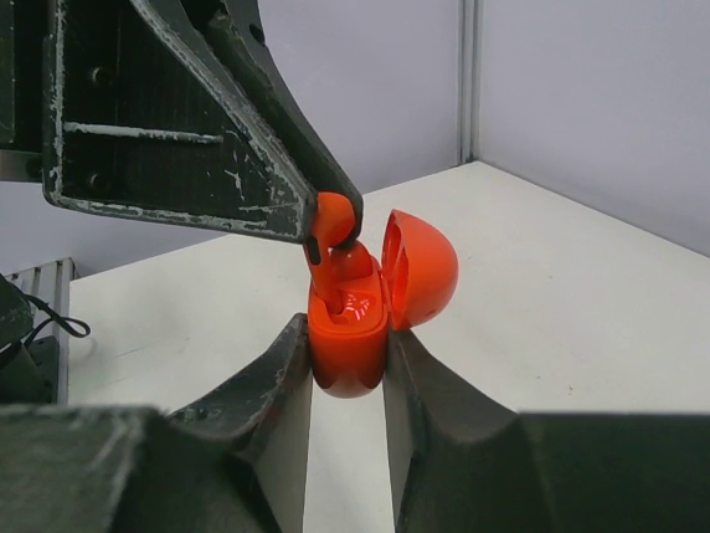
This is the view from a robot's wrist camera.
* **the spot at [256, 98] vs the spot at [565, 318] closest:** The spot at [256, 98]
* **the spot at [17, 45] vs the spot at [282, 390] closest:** The spot at [282, 390]
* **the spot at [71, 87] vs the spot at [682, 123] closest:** The spot at [71, 87]
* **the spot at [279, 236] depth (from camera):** 12.1 cm
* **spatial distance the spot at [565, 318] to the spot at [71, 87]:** 48.4 cm
